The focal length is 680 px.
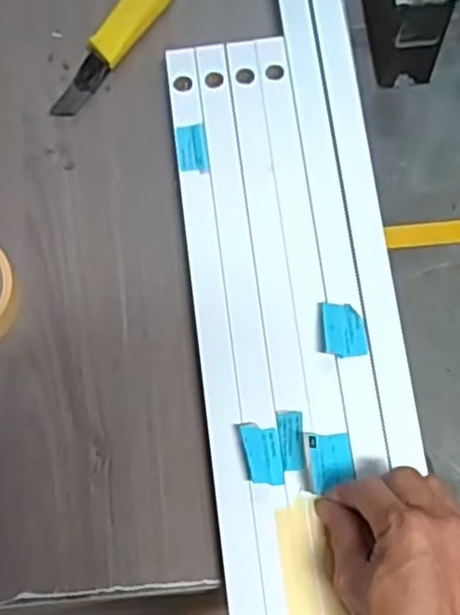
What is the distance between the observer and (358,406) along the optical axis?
0.456m

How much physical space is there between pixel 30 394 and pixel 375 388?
0.800ft

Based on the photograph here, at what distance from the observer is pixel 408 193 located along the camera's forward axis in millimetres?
1614

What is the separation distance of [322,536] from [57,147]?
370 millimetres

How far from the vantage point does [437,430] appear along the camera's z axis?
1371mm

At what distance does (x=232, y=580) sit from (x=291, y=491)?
6.9 cm

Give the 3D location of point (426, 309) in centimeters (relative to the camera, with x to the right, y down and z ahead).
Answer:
(41.9, 1.4, 148.1)

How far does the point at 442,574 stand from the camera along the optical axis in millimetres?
336

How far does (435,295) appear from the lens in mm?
1493

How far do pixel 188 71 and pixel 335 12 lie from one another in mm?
125

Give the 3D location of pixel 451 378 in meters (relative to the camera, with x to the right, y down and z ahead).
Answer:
(0.467, 0.155, 1.432)

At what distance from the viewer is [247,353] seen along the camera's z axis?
0.476m

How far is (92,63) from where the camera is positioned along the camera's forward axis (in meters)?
0.602

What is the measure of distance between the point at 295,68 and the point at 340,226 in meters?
0.141

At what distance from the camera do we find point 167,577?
425 millimetres

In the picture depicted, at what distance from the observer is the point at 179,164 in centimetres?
54.8

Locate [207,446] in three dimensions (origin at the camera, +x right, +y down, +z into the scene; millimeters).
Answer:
(-15, 96, 454)

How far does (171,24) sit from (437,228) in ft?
3.424
